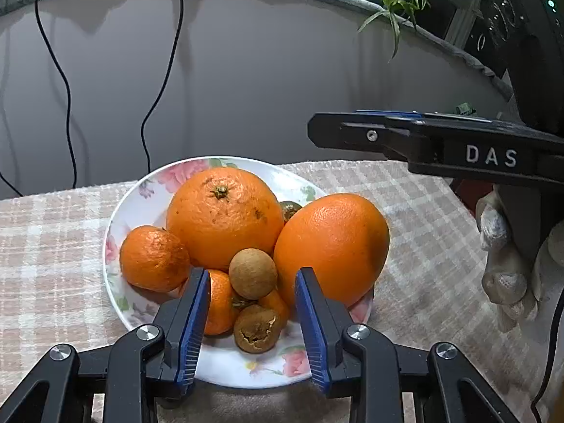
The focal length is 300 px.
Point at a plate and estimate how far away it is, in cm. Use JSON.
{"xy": [222, 364], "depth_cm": 13.4}
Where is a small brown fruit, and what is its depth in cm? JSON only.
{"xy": [252, 267], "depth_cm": 14.6}
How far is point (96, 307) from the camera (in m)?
0.162
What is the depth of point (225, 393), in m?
0.145
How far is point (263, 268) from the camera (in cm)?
14.7
